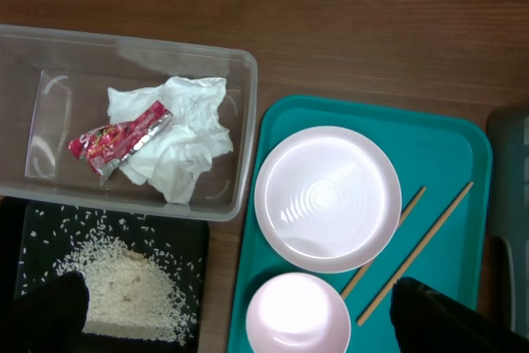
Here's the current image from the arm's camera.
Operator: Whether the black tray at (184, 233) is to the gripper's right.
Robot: no
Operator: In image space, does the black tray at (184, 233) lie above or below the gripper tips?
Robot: In the shot, the black tray at (184, 233) is above the gripper tips.
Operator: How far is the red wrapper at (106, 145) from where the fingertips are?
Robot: Distance from the claw tips to the red wrapper at (106, 145) is estimated at 0.362 meters.
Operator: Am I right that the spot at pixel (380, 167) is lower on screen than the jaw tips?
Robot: No.
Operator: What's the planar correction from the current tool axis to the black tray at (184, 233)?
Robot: The in-plane displacement from the gripper axis to the black tray at (184, 233) amounts to 0.075 meters left and 0.182 meters down.
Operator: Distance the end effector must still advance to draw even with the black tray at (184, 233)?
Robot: The approach depth from the fingertips to the black tray at (184, 233) is about 0.277 meters.
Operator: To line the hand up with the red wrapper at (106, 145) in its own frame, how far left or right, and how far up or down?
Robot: In the gripper's frame, pointing the fingers straight at the red wrapper at (106, 145) calls for a shift of 0.172 meters left and 0.069 meters down.
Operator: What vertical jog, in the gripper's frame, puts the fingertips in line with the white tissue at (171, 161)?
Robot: The gripper's vertical error to the white tissue at (171, 161), expressed in its own frame, is 0.090 meters down.
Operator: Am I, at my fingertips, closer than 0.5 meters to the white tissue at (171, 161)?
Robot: yes
